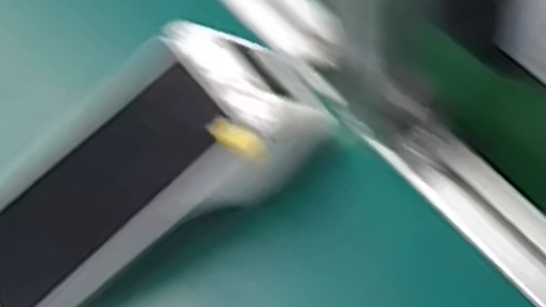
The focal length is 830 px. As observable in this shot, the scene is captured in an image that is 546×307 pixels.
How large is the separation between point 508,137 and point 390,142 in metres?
0.107

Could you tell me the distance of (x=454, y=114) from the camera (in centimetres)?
54.4

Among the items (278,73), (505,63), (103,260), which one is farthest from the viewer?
(505,63)

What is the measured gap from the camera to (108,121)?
46.9 centimetres

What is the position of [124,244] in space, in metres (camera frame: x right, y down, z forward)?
(-0.075, 0.047, 0.431)

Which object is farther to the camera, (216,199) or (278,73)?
(278,73)

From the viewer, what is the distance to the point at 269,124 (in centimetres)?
43.0

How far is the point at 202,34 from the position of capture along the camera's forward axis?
18.13 inches

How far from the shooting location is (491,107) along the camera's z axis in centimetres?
53.9

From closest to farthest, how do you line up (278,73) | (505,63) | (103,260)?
(103,260) < (278,73) < (505,63)

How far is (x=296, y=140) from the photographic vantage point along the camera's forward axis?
0.443m

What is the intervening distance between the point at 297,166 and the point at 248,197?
34mm

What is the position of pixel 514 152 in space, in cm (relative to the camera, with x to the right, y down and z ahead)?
(16.2, -0.1, 54.6)

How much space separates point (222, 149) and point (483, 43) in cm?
19.9

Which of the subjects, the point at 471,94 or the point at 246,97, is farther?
the point at 471,94

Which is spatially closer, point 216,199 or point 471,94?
point 216,199

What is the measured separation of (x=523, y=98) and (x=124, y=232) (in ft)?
0.893

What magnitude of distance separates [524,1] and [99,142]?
9.75 inches

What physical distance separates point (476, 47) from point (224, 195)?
0.658 ft

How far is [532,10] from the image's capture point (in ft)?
1.484

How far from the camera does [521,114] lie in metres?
0.538

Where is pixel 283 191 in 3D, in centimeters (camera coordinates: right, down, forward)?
(0.6, 2.1, 46.4)

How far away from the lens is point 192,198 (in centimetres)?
43.0
